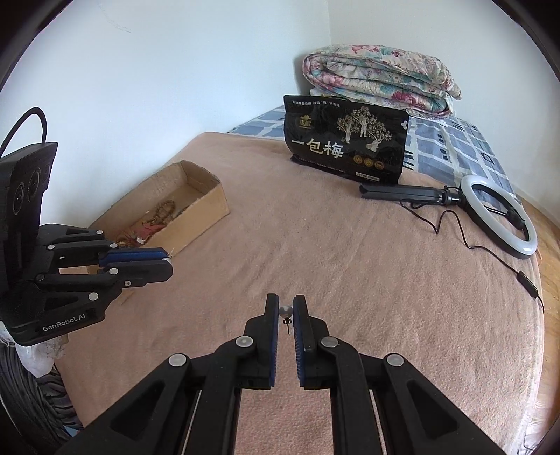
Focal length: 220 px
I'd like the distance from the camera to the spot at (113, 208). ~12.7 inches
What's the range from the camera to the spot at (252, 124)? ~27.1 inches
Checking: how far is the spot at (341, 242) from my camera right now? ~11.6 inches
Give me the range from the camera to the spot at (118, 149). ~15.4 inches
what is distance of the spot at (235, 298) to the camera ~10.1 inches
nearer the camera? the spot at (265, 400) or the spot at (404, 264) the spot at (265, 400)
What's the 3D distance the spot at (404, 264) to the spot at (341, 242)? ~3.8 inches
